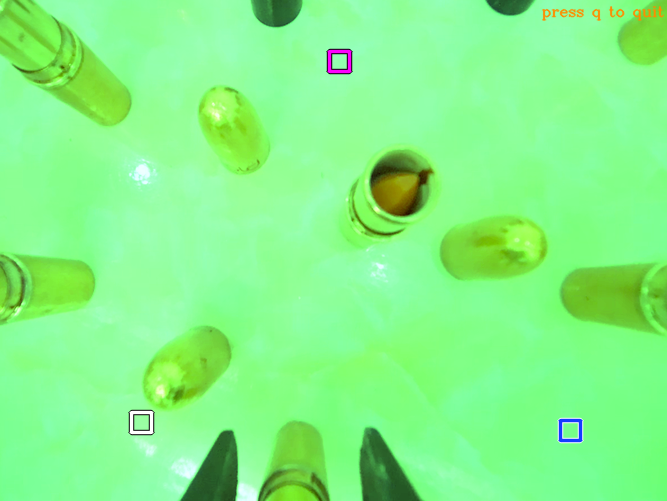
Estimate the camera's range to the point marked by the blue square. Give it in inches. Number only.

5.5

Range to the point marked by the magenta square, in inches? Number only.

5.6

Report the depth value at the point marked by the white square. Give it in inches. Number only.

5.1

